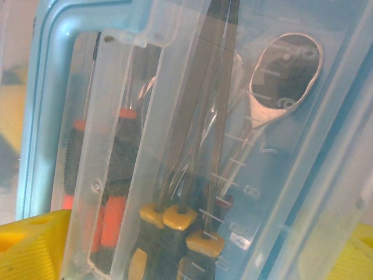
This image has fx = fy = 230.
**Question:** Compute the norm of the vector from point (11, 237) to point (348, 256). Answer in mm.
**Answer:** 103 millimetres

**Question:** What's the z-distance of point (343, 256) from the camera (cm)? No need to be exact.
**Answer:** 7 centimetres

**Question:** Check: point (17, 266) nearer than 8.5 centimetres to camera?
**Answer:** Yes

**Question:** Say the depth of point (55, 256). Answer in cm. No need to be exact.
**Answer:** 8 centimetres

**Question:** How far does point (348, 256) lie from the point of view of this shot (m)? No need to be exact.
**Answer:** 0.07 metres

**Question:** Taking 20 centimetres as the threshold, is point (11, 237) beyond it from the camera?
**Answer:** No

